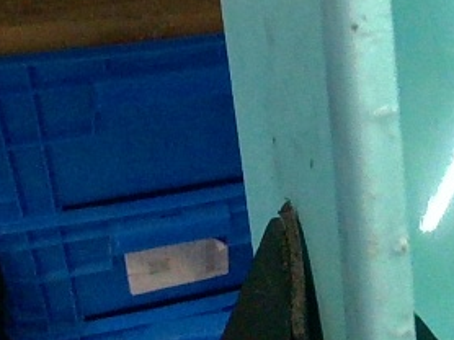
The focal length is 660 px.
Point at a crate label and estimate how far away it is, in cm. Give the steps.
Position in the image: (175, 265)
Endpoints: (128, 275), (227, 254)
Size in pixels = √((227 - 128)² + (275 - 254)²) = 101 px
Physical size ≈ 9.2 cm
Depth = focal length · physical size / size in pixels = 660 · 9.2 / 101 = 60.1 cm
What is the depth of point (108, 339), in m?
0.64
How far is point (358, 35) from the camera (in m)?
0.06
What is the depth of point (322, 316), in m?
0.08
